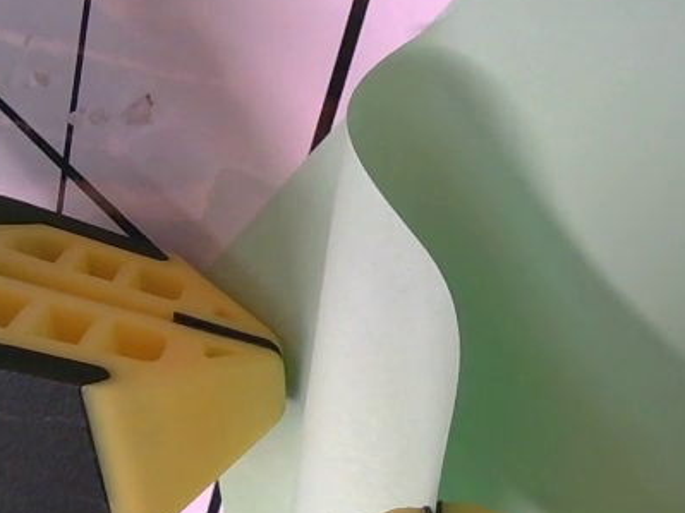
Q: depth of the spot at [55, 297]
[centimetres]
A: 12.5 cm
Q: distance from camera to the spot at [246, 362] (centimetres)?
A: 12.7 cm
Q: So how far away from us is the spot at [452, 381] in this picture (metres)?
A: 0.108 m
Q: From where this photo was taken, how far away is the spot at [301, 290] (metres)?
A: 0.137 m
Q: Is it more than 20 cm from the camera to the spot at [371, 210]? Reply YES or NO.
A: NO
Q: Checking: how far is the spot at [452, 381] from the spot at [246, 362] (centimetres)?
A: 4.0 cm
